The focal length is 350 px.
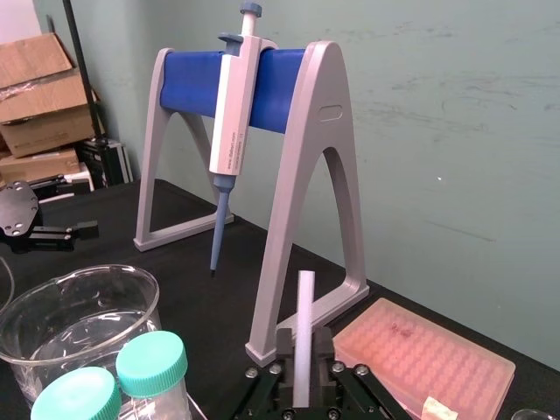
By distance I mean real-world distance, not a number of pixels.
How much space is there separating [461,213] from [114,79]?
150.6 centimetres

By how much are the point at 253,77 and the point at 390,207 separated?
19.39 inches

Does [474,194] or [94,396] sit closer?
[94,396]

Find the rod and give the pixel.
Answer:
[305,325]

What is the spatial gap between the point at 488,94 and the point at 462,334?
0.380m

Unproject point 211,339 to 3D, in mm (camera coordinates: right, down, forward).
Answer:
(-74, 128, 353)

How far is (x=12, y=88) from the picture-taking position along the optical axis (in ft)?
4.702

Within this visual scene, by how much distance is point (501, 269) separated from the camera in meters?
0.591

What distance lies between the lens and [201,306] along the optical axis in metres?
0.400

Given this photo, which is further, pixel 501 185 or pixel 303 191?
pixel 501 185

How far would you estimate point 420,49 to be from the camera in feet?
1.890

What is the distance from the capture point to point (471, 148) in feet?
1.861

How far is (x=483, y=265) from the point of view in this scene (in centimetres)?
61.1

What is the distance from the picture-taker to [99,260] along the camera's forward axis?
0.492 meters

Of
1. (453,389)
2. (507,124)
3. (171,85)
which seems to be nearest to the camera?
(453,389)

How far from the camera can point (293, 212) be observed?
0.929 ft

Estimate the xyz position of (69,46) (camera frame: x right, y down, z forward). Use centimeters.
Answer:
(-114.8, -90.7, 183.2)

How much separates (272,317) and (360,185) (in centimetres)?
50.0
